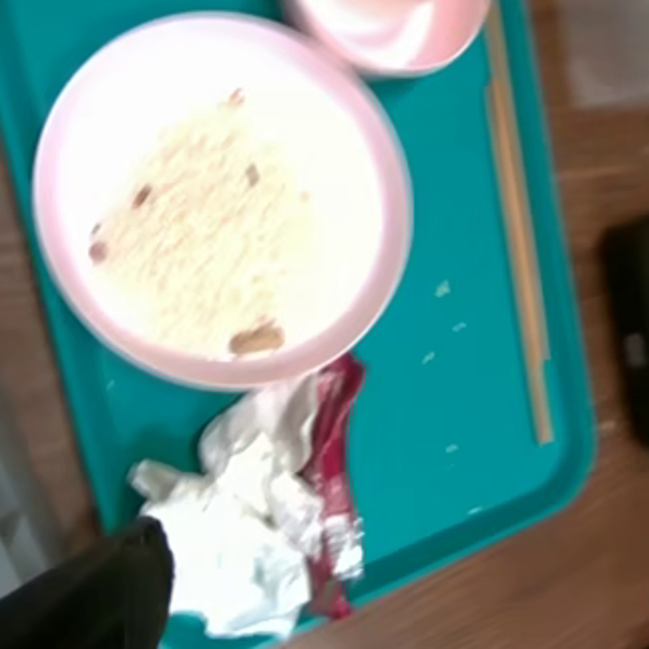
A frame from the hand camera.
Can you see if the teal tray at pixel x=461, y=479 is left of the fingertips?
No
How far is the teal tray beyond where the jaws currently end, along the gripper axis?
Roughly 25.8 centimetres
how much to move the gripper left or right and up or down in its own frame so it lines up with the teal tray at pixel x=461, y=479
Right 2.9 centimetres / down 20.0 centimetres
